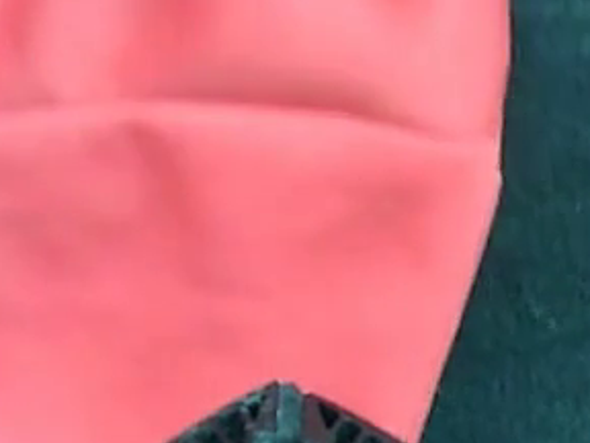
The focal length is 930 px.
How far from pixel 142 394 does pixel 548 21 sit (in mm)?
99

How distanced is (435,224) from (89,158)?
0.059 meters

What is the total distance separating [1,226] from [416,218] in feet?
0.228

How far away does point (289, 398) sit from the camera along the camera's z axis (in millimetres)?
127

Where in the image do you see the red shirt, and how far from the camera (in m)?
(95, 97), 0.157 m

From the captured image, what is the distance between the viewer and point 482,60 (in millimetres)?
161

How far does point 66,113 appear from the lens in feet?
0.512

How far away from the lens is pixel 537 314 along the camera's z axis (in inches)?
6.73

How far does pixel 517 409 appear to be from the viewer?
170 millimetres

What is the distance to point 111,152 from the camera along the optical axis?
15.6 cm

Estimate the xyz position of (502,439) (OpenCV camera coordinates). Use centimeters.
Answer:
(3.9, 4.1, 17.0)

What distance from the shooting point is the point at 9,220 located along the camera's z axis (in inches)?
6.14

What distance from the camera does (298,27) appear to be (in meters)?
0.156

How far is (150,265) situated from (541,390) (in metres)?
0.076

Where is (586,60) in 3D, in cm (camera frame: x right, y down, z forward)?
(5.4, -3.0, 17.2)
